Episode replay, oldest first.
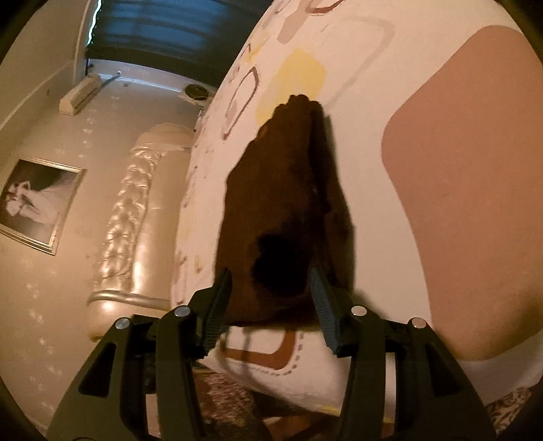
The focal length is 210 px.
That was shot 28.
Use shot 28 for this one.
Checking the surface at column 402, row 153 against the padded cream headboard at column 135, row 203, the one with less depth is the surface at column 402, row 153.
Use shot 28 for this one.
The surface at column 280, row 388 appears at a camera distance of 16.7 cm.
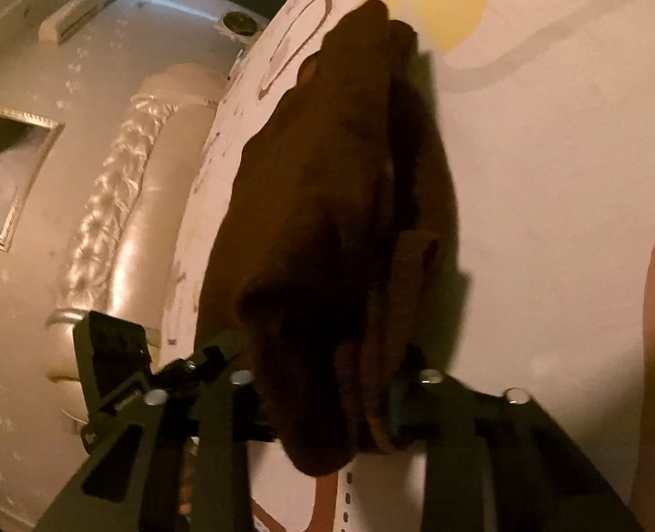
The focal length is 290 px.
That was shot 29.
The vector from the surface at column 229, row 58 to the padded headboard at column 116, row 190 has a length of 137.0 cm.
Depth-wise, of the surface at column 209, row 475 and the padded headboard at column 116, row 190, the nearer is the surface at column 209, row 475.
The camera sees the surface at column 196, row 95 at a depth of 133.1 cm.
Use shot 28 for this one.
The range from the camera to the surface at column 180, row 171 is 148.6 cm.
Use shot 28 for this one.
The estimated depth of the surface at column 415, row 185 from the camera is 10.5 cm.
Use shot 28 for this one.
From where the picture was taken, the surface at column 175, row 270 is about 102.9 cm away.
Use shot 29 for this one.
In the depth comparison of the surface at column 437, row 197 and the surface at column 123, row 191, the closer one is the surface at column 437, row 197.
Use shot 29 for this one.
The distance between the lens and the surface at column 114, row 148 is 114.1 cm.
